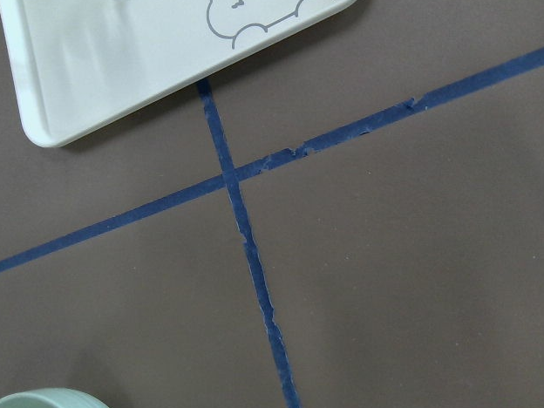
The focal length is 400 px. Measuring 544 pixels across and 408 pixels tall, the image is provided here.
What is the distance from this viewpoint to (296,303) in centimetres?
27.3

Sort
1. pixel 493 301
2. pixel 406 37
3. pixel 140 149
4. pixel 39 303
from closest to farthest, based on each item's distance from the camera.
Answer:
pixel 493 301 → pixel 406 37 → pixel 140 149 → pixel 39 303

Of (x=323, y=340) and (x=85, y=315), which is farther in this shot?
(x=85, y=315)

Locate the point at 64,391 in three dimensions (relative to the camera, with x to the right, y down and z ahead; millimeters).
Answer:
(-151, 137, 295)

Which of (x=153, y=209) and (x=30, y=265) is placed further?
(x=30, y=265)

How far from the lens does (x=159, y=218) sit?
314 mm

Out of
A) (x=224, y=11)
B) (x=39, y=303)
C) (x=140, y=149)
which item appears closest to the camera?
(x=224, y=11)

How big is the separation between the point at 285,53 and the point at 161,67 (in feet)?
0.33

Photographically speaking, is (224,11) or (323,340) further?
(224,11)

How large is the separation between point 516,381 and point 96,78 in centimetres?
36.8

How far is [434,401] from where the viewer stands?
0.24 meters

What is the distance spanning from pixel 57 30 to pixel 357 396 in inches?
15.03

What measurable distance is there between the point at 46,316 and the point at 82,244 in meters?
0.07

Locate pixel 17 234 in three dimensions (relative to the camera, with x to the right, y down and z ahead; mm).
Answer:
(-230, 27, 366)

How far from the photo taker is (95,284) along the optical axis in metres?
0.33

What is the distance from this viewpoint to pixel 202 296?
29.8 cm

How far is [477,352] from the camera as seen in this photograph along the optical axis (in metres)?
0.23

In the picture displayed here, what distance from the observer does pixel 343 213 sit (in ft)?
0.87

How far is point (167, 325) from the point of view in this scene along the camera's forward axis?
0.31 meters

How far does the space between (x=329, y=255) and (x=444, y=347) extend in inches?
3.43

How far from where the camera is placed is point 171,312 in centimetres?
30.7

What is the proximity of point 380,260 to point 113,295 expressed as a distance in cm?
21.2

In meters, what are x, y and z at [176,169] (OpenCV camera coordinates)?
(-0.073, -0.026, 0.310)
